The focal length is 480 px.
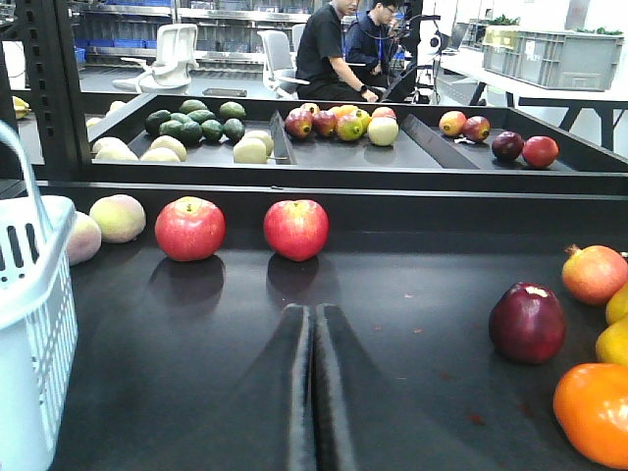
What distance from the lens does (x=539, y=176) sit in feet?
3.09

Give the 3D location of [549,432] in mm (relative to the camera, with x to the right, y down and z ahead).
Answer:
(219, 195, 452)

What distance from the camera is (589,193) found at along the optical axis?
3.145ft

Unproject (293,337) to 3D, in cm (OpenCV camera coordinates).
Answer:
(-0.4, 2.3, 9.8)

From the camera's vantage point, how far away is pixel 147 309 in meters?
0.60

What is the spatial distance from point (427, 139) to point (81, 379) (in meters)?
1.12

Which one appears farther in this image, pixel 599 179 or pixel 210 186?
pixel 599 179

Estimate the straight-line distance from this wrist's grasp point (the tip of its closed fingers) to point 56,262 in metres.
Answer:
0.32

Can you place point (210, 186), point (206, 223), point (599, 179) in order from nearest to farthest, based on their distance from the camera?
point (206, 223)
point (210, 186)
point (599, 179)

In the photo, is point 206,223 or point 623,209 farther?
point 623,209

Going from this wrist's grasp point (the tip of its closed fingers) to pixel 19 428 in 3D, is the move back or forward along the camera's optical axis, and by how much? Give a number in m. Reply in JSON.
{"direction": "forward", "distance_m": 0.219}

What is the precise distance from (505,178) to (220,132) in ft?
2.44

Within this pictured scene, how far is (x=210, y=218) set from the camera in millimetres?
700

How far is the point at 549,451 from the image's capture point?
1.418ft

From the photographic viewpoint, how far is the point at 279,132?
1334 millimetres

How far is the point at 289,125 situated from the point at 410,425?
1.35 m

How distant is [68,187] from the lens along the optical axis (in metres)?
0.80

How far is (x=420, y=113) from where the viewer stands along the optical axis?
5.263 feet

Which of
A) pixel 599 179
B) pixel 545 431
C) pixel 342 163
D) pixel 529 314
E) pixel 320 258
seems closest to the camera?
pixel 545 431

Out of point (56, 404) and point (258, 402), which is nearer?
point (258, 402)

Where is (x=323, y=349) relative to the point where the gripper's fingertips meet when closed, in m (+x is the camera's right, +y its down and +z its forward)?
(0.002, -0.005, -0.025)

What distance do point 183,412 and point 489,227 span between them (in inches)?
24.09

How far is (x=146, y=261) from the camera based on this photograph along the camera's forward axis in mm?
717

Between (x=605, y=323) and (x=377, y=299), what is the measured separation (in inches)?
11.25

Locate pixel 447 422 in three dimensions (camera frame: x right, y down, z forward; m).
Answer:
(0.127, 0.189, 0.459)

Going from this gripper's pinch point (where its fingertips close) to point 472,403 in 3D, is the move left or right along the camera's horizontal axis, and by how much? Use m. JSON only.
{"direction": "right", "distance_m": 0.157}

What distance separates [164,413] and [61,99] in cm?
55.9
